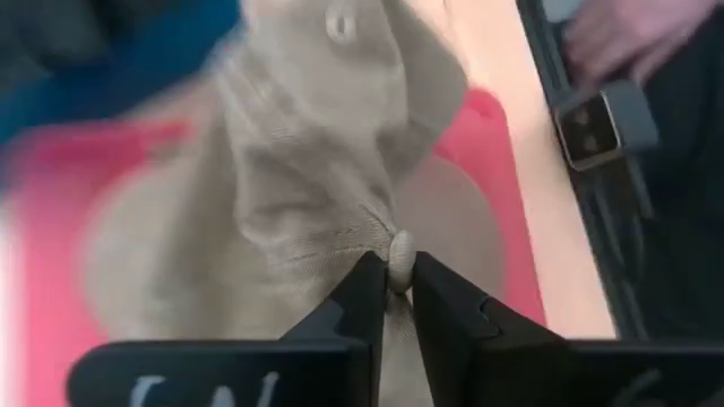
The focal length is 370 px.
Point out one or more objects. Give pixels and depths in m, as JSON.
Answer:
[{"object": "small round button", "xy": [401, 251], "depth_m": 0.098}, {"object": "wristwatch", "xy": [606, 107], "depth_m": 0.220}]

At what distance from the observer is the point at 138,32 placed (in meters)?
0.201

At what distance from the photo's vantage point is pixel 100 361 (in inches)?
1.38

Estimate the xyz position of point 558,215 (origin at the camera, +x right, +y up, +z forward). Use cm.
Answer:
(13.9, -0.6, 26.1)

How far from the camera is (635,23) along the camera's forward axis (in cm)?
28.5

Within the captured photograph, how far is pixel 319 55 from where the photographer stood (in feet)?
0.376

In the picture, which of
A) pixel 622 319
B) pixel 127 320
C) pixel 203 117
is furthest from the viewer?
pixel 622 319

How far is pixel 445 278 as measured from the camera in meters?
0.084

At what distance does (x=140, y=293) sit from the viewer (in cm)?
17.3

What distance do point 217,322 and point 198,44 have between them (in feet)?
0.520

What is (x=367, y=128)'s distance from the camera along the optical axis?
11.2cm

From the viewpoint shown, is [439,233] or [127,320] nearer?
[127,320]

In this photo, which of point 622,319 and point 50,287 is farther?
point 622,319

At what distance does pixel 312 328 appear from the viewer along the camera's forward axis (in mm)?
63

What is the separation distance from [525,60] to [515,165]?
0.285 feet

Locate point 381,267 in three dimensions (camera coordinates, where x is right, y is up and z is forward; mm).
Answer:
(4, -15, 93)

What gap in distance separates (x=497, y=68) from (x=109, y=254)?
28.2 centimetres

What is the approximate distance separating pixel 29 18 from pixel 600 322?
375 millimetres
